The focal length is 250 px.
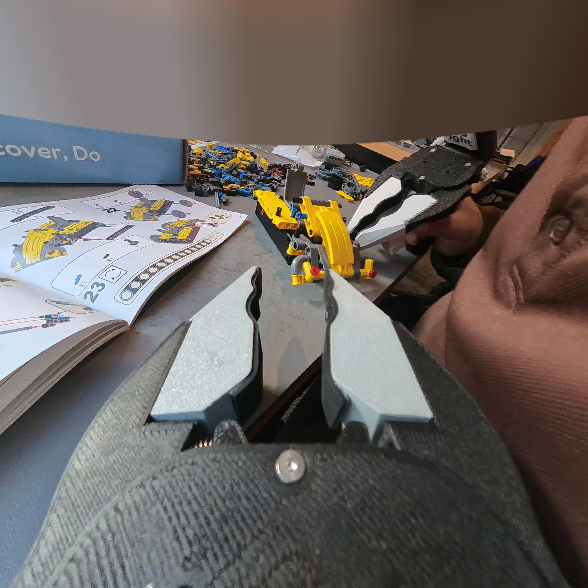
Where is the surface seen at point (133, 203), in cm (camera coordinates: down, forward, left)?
(-8.9, 24.2, 15.8)

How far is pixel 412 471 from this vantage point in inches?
1.94

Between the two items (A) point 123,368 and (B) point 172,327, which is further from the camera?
(B) point 172,327

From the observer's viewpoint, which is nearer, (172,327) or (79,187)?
(172,327)

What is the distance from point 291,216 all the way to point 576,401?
220 millimetres

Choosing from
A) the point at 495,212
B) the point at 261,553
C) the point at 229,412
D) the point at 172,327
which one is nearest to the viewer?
the point at 261,553

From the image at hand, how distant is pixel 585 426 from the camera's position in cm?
8.7

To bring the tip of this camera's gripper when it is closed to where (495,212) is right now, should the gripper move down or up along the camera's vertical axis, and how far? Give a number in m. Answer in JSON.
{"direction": "up", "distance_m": 0.086}

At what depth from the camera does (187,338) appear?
85 millimetres

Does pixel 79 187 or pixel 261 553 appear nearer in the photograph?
pixel 261 553

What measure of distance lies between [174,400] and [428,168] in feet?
1.04

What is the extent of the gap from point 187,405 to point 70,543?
2.8 cm

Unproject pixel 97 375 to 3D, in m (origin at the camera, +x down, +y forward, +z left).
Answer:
(0.040, 0.119, 0.095)

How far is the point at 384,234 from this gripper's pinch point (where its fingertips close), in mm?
149

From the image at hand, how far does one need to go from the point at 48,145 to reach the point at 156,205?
8.7 cm

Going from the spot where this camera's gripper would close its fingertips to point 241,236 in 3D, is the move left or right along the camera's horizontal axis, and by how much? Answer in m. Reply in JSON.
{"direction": "left", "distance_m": 0.054}

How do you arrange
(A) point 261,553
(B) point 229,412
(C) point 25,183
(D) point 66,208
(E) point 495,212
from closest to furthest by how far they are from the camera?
(A) point 261,553
(B) point 229,412
(D) point 66,208
(C) point 25,183
(E) point 495,212

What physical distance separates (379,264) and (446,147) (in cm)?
14.6

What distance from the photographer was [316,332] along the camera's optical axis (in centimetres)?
18.3

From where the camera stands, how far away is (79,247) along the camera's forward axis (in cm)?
15.9

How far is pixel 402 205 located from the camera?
0.860 ft

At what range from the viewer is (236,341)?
0.09 m

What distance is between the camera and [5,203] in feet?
0.62

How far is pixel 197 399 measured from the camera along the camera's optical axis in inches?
2.61

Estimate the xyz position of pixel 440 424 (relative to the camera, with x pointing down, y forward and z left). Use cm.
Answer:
(3.2, 6.1, -3.6)

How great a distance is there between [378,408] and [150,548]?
0.173ft

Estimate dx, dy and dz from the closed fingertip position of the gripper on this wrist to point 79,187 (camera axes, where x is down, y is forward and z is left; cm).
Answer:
(-8.8, 8.6, 20.8)
